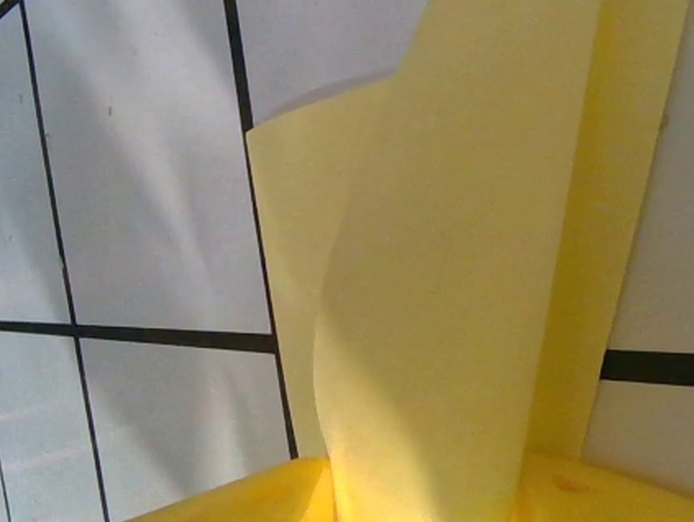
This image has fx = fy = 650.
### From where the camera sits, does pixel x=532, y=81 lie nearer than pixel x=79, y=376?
yes

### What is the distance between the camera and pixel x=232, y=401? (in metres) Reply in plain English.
In this image, the depth of pixel x=232, y=401 is roughly 0.145 m.

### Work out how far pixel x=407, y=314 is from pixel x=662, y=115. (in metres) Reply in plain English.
In the real scene, pixel x=407, y=314 and pixel x=662, y=115 are separated by 0.041 m, point to point.

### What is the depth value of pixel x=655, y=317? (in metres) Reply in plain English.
From where the picture was taken, pixel x=655, y=317 is about 0.075 m away.

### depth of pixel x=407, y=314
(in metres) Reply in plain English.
Looking through the camera, pixel x=407, y=314 is about 0.090 m away.

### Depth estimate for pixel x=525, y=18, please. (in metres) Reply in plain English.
In this image, the depth of pixel x=525, y=18 is roughly 0.077 m.

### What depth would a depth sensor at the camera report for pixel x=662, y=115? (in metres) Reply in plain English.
Along the camera's viewing axis, pixel x=662, y=115 is 0.071 m out.

